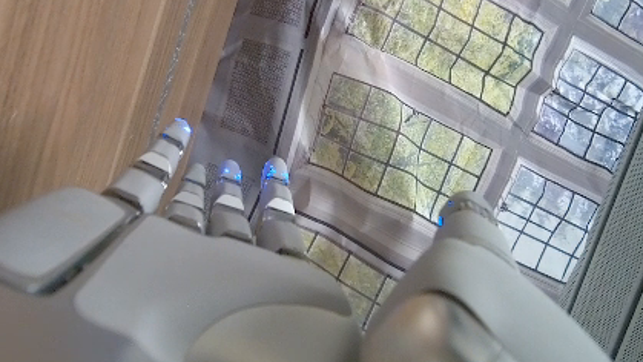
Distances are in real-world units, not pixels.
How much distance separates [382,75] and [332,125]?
4.53 inches

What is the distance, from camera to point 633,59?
28.83 inches

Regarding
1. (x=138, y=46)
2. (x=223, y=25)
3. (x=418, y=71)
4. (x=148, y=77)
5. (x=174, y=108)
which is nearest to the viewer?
(x=138, y=46)

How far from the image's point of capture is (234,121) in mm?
635

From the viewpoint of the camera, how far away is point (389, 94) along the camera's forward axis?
60.1 cm

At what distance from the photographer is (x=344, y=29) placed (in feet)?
1.921

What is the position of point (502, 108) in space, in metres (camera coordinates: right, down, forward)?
(0.329, -0.127, 0.686)

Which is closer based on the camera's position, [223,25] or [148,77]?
[148,77]

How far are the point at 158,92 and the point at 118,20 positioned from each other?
0.137 m

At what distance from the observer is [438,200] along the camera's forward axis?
679 millimetres

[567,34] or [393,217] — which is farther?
[567,34]

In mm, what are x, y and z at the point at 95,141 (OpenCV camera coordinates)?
(-183, -29, 251)

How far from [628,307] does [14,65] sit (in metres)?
1.772

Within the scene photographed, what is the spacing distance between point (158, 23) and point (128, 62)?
5.8cm

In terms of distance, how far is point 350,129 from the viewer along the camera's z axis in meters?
0.613

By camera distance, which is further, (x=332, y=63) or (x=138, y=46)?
(x=332, y=63)

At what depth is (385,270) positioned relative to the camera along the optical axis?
0.632m

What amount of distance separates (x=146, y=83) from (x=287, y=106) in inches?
12.92

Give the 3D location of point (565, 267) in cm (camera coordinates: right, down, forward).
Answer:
(48.1, 15.8, 78.3)

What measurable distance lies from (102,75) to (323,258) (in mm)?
508

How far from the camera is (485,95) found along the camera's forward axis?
26.38 inches

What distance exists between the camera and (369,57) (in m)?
0.592

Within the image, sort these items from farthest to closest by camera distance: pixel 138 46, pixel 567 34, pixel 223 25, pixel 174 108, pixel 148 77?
pixel 567 34
pixel 223 25
pixel 174 108
pixel 148 77
pixel 138 46
